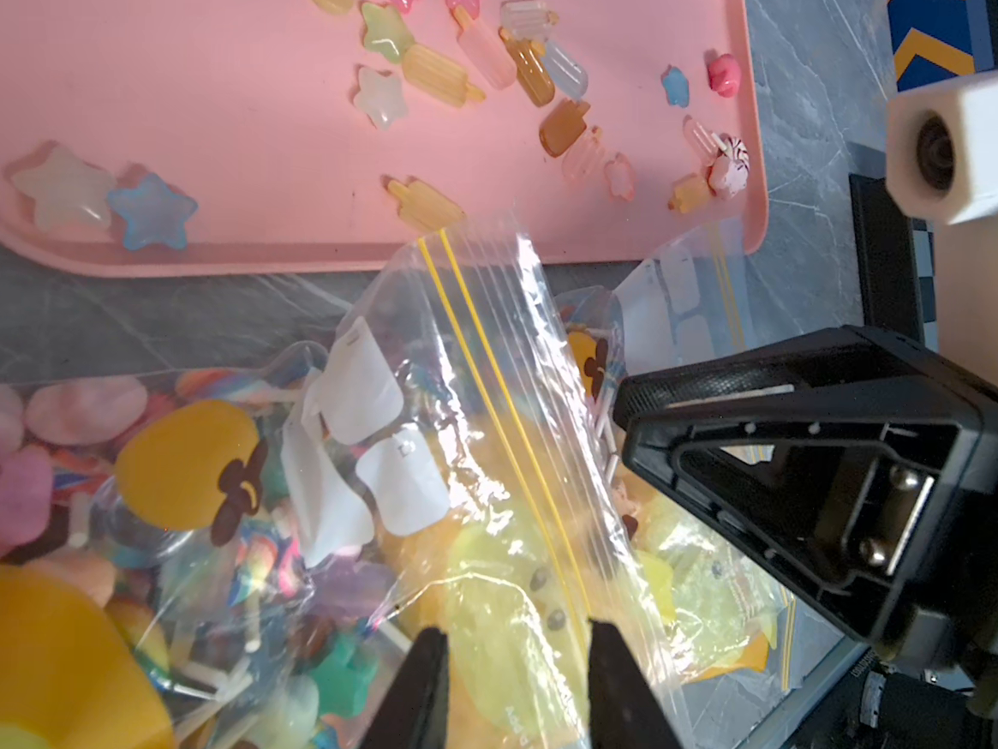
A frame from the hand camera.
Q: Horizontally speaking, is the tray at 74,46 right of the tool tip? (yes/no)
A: no
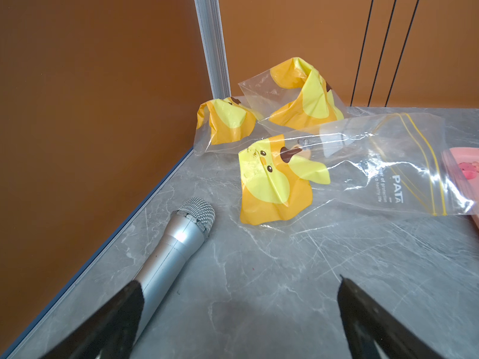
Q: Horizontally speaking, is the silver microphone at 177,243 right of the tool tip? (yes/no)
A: no
